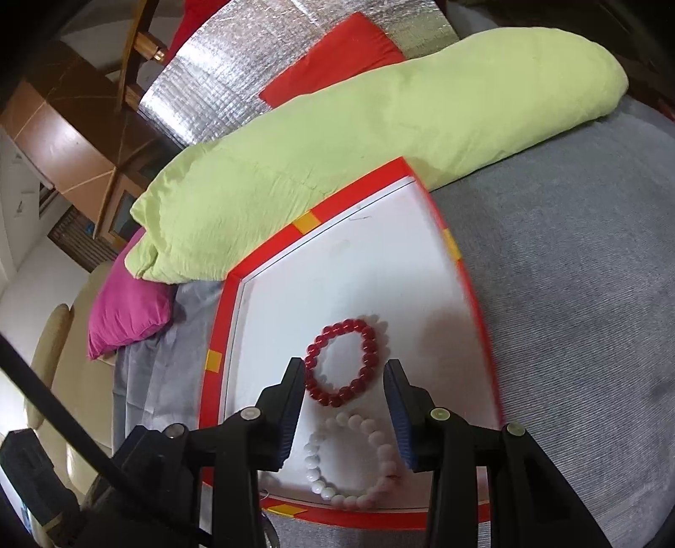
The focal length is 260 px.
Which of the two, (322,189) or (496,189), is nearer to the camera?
(496,189)

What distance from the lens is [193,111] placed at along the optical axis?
2.004 ft

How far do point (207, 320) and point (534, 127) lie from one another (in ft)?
1.681

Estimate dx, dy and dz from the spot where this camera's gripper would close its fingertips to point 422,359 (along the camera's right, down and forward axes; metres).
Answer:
(0.045, 0.000, 0.013)

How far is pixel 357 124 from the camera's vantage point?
214 millimetres

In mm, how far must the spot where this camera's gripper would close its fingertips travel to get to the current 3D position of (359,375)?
28

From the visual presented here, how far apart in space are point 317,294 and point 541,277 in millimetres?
178

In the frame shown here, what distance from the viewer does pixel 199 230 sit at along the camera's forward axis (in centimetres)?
30.4

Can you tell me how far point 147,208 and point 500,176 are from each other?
0.529 meters

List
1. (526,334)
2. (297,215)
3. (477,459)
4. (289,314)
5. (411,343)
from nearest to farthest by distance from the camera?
1. (477,459)
2. (526,334)
3. (411,343)
4. (289,314)
5. (297,215)

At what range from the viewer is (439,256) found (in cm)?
16.8

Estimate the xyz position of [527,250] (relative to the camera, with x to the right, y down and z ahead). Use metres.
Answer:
(0.123, -0.031, 0.137)

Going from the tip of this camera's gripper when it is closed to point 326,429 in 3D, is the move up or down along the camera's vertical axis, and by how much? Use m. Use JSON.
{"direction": "down", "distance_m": 0.049}

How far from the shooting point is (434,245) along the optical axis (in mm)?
176

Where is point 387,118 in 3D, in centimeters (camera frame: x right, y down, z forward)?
(4.4, -17.1, 20.1)

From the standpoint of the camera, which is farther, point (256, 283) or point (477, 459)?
point (256, 283)

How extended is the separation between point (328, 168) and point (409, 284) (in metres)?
0.152

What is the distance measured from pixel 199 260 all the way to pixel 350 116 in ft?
0.901

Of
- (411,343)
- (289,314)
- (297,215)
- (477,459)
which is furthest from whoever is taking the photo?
(297,215)

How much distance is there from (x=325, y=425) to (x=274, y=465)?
9.1 cm

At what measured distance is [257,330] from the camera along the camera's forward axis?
0.872 ft

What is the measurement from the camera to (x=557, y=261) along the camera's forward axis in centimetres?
12.0

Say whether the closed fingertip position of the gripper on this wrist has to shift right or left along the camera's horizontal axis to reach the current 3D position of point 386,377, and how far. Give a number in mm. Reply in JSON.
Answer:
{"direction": "right", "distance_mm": 19}

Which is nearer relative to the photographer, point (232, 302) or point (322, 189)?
point (322, 189)

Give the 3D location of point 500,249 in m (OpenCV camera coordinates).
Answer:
(0.108, -0.032, 0.150)

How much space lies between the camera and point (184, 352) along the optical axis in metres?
0.405

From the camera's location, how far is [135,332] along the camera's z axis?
46.4cm
